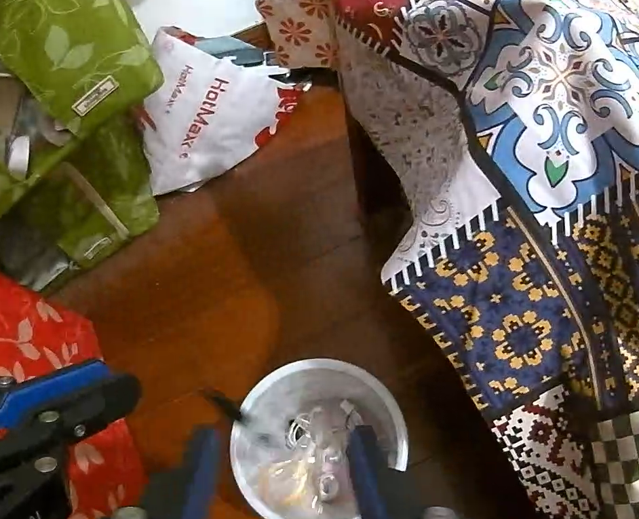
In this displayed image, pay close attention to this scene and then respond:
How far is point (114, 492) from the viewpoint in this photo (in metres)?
0.464

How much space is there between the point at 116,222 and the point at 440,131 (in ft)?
2.053

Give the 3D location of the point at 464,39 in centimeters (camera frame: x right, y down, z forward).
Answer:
(9.7, -14.8, 23.9)

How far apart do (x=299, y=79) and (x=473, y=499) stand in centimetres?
86.5

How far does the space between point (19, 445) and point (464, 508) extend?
591 mm

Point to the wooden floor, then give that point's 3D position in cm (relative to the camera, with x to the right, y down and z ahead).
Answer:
(223, 294), at (-16.3, 5.9, 70.0)

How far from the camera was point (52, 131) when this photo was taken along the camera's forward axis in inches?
17.60

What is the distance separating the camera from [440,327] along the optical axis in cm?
27.4

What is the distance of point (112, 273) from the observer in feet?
2.480

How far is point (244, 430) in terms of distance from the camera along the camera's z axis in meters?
0.429

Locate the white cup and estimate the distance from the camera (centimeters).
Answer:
(389, 413), 40.4 centimeters

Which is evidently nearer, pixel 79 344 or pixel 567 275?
pixel 567 275

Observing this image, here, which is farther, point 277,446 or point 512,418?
point 277,446

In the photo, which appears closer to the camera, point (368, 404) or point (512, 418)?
point (512, 418)

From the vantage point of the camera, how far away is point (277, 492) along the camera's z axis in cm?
46.2

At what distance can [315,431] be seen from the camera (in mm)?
550

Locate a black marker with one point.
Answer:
(228, 406)

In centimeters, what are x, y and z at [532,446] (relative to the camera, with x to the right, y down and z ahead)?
(16.1, 12.8, 25.7)

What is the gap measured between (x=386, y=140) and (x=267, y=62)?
62.8cm

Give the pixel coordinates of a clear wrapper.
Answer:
(291,474)

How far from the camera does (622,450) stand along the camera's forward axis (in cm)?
18.5
